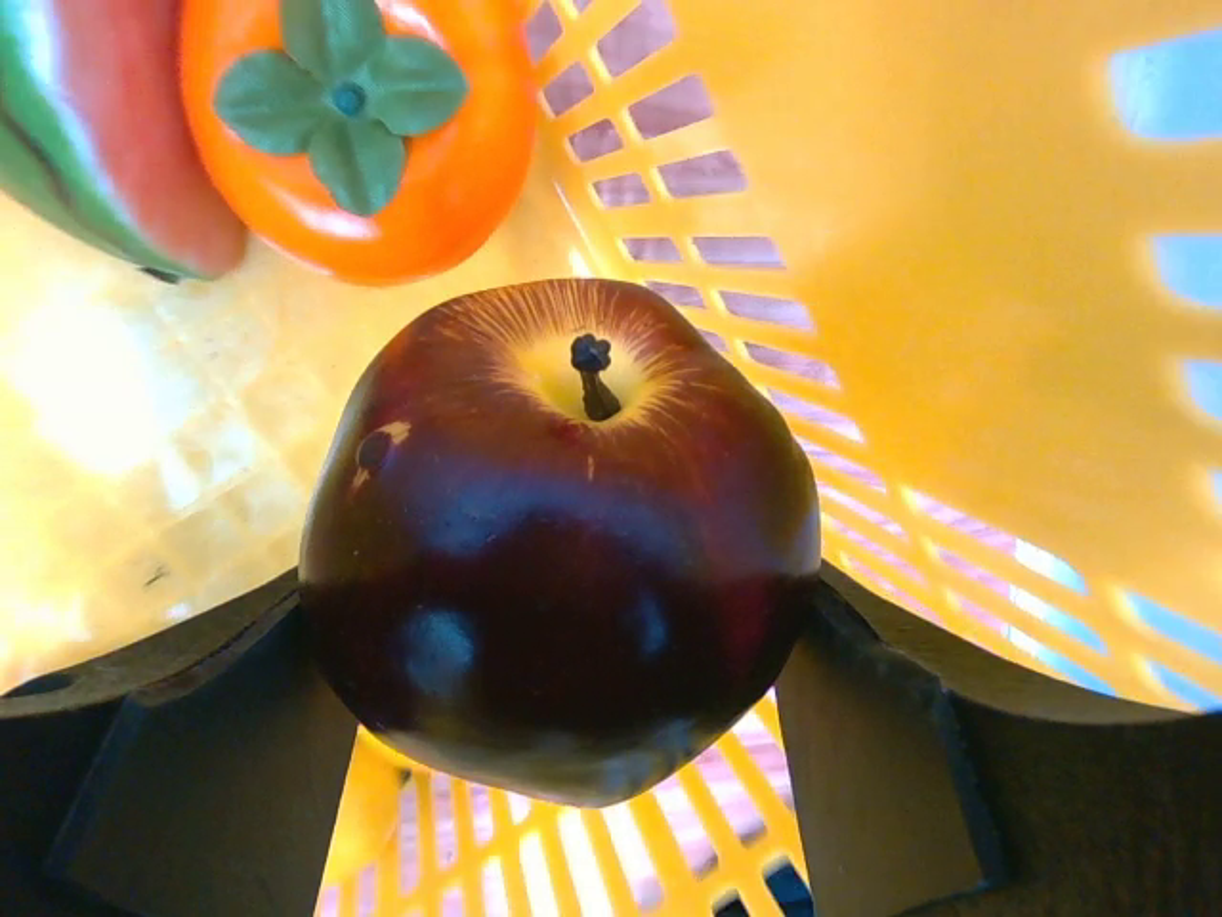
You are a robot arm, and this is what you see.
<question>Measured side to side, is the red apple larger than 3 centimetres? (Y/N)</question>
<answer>Y</answer>
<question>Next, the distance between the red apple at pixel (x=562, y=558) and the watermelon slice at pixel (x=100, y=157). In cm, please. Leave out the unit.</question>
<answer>14.6</answer>
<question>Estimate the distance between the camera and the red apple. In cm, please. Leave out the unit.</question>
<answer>8.6</answer>
